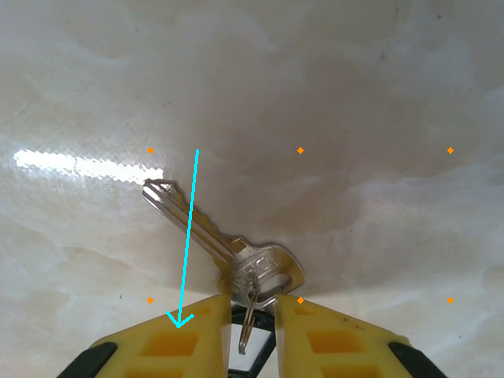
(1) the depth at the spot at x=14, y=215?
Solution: roughly 8.2 cm
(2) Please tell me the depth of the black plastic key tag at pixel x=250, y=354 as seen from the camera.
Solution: roughly 11.4 cm
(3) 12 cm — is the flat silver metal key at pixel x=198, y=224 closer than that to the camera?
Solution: yes
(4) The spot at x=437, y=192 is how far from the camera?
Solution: roughly 7.9 cm
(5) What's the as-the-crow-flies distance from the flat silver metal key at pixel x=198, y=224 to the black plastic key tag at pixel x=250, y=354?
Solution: roughly 6.2 cm
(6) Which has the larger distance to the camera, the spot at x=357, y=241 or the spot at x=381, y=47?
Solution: the spot at x=357, y=241
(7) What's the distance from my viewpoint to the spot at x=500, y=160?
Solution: roughly 7.4 cm
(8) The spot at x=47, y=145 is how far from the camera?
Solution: roughly 7.1 cm
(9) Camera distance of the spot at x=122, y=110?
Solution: roughly 6.7 cm
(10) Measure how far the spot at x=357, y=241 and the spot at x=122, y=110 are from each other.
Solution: roughly 6.9 cm
